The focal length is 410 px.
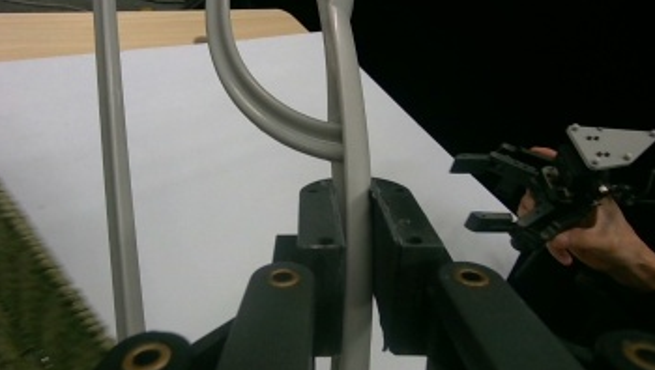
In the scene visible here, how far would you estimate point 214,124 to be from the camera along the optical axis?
0.46 m

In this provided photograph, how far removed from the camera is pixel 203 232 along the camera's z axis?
0.36 metres

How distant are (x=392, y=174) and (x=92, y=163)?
1.212 feet

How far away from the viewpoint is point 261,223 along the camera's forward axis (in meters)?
0.40

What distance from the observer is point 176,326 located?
30.0 centimetres

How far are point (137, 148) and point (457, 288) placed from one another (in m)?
0.38

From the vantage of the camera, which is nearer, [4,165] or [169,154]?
[4,165]

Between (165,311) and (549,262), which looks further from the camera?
(549,262)

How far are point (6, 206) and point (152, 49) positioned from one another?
0.35 meters

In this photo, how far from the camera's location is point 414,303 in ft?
0.26

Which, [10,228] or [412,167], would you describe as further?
[412,167]

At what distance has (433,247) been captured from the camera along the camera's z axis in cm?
7.7

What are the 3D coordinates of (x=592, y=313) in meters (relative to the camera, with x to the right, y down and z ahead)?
(0.317, 0.154, 0.490)

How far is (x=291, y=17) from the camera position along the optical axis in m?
0.75

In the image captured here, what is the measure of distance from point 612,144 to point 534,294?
0.735ft

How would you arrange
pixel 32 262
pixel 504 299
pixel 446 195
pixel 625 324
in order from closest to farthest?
pixel 504 299 < pixel 32 262 < pixel 625 324 < pixel 446 195

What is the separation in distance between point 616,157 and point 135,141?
1.476ft

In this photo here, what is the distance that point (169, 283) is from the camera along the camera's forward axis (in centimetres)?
31.8

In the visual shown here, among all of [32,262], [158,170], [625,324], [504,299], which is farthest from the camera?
[625,324]

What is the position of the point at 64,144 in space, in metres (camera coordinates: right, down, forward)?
(-0.227, -0.035, 0.344)

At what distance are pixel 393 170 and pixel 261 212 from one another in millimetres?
238

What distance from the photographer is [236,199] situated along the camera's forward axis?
0.41 metres

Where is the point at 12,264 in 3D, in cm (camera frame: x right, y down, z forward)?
(-16.1, 4.1, 20.2)
